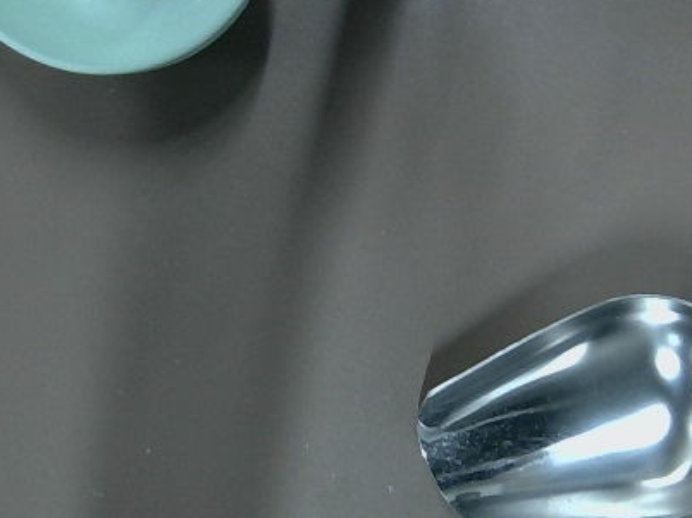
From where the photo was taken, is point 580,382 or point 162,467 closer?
point 580,382

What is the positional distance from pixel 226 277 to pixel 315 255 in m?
0.042

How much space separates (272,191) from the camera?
36.5cm

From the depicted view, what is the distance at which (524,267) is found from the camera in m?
0.360

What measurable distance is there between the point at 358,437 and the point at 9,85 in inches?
8.93

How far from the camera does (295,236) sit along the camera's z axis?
36.5 centimetres

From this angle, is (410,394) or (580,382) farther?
(410,394)

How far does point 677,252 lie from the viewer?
0.355 meters

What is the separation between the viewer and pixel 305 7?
1.186 ft

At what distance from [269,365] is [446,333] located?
0.083m

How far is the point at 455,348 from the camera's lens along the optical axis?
0.363m

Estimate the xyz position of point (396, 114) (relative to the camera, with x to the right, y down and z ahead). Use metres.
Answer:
(0.023, -0.065, 0.361)

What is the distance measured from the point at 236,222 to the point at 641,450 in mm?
205

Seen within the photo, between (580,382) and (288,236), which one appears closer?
(580,382)

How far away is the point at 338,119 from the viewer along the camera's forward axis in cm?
36.2

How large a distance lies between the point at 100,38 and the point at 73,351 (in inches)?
5.57

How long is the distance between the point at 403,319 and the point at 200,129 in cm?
12.6

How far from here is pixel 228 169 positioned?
0.366 m

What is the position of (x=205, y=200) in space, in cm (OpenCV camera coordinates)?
(-6.4, -2.7, 36.7)

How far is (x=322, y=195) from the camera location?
1.194 ft

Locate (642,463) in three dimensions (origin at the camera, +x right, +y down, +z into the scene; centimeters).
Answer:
(12.8, 8.8, 33.6)
